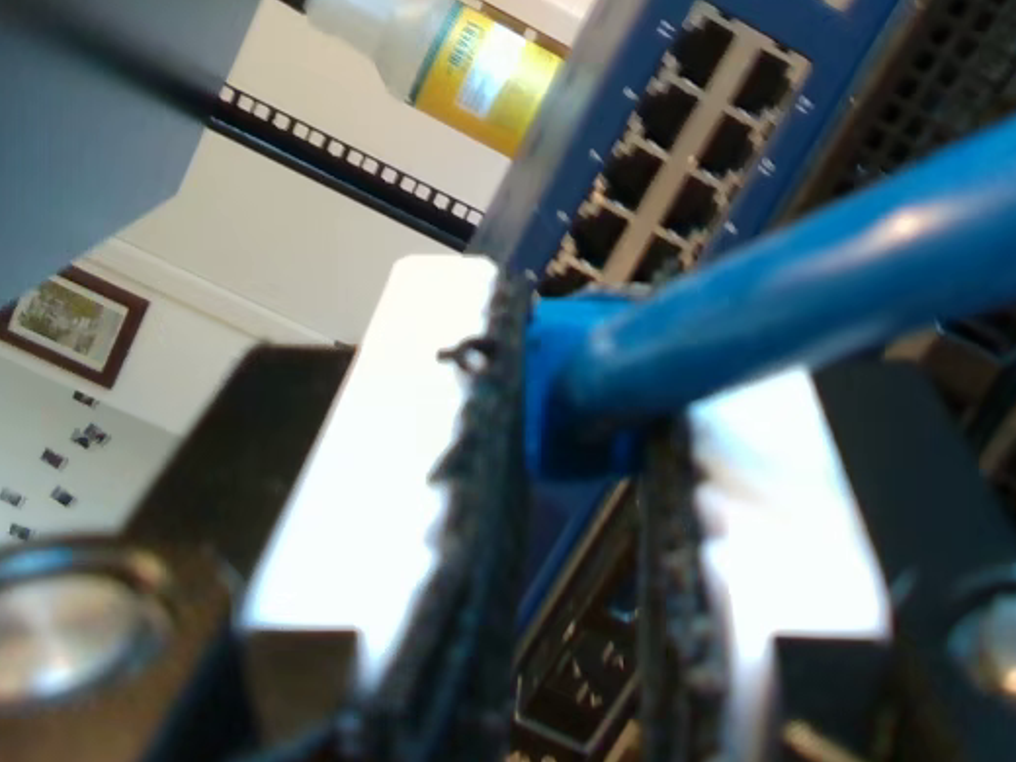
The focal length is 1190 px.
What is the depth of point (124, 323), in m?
3.283
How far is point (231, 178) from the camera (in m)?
3.126
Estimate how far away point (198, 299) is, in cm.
326.1
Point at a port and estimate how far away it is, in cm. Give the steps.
Pixel: (702, 47)
Endpoints: (684, 75), (715, 21)
Apparent size = √((715 − 684)² + (75 − 21)²) = 62 px
Real size ≈ 1.3 cm
Distance from the camera = focal length × real size ÷ apparent size = 1190 × 1.3 ÷ 62 = 25.0 cm
